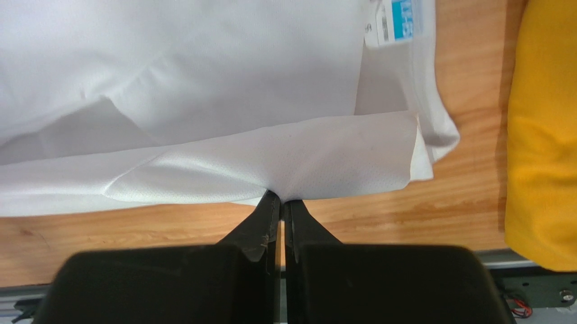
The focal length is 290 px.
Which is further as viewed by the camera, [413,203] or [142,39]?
[413,203]

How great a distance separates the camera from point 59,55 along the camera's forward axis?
0.200 metres

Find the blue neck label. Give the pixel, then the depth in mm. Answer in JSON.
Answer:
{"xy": [400, 16], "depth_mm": 162}

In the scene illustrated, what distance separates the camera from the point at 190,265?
3.3cm

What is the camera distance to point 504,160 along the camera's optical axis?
0.706ft

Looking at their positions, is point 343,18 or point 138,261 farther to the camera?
point 343,18

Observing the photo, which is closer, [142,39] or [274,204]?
[274,204]

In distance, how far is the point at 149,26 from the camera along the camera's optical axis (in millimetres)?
180

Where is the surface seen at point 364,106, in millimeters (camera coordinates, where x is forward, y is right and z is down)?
(200, 54, -37)

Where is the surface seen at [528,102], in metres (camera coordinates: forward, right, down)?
(0.165, 0.140, -0.034)

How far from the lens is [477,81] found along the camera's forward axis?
0.592 feet

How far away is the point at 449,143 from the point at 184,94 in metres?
0.195

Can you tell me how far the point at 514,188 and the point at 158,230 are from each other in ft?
1.087

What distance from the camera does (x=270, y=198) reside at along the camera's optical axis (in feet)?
0.414

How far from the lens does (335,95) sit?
19.7 cm

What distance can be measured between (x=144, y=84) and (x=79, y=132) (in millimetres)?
88

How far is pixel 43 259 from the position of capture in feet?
1.317

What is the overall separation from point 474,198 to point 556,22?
0.149 metres
